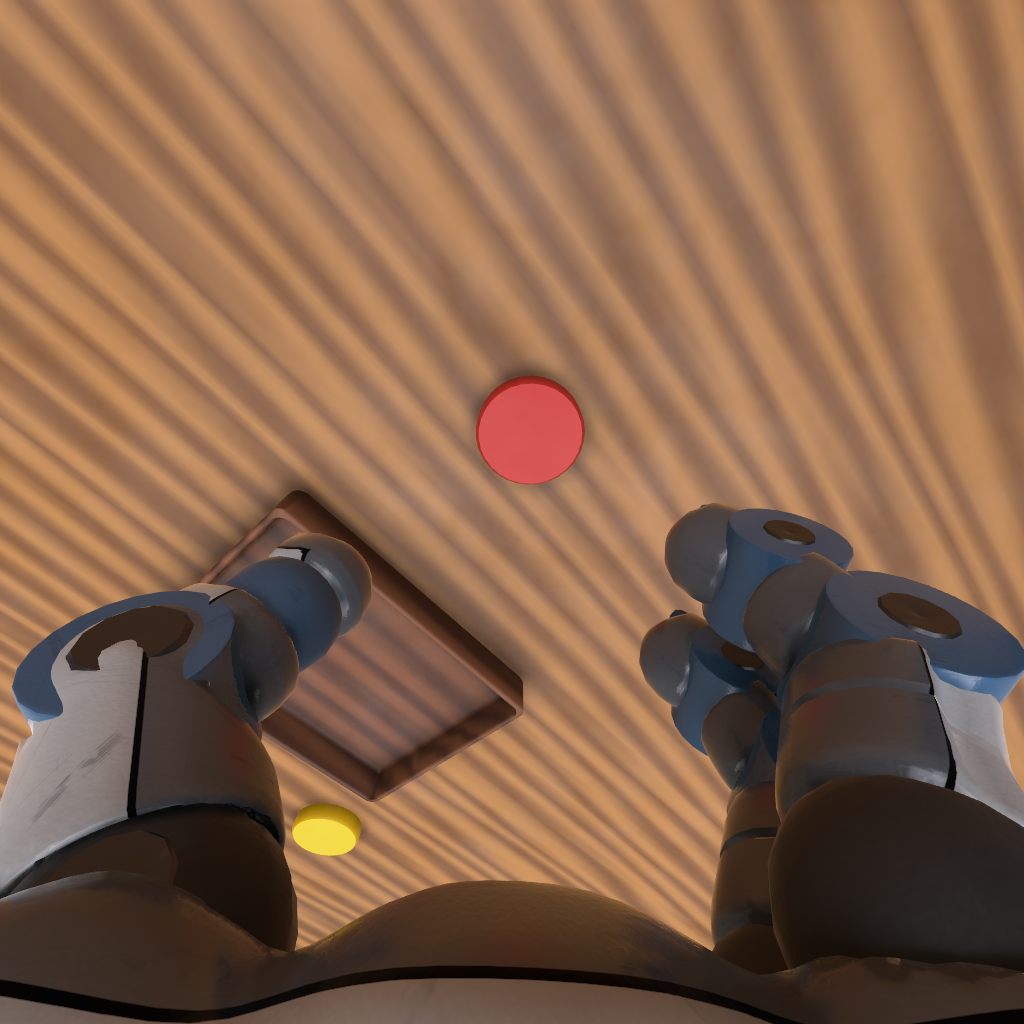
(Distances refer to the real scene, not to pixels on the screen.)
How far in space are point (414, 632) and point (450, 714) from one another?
0.067 meters

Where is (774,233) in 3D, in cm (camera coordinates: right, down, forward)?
(10.0, -10.6, 18.2)

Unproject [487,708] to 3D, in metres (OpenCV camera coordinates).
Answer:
(-0.015, 0.118, 0.287)

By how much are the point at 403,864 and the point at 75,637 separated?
402mm

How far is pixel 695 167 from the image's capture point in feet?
0.567

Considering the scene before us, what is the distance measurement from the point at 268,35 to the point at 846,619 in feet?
0.766

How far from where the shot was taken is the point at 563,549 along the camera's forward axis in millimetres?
245

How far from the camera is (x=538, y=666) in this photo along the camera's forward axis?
0.924 feet

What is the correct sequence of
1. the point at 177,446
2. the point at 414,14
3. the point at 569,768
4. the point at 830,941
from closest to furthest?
the point at 830,941, the point at 414,14, the point at 177,446, the point at 569,768

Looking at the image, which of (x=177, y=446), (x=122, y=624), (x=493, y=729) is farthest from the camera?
(x=493, y=729)

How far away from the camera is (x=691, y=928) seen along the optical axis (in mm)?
415

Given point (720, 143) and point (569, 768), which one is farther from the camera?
point (569, 768)

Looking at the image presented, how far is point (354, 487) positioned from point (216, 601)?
156 mm

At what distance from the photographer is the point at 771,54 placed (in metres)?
0.159

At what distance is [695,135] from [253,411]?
8.14 inches

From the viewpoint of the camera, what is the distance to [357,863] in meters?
0.377

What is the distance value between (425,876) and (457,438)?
0.369 m

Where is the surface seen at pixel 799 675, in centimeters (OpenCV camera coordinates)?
(4.0, 2.3, 6.6)

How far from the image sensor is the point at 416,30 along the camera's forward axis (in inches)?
6.19

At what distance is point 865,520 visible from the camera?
0.236 metres

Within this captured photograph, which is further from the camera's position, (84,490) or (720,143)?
(84,490)

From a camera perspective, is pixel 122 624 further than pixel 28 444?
No

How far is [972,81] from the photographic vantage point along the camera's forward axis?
0.161 m
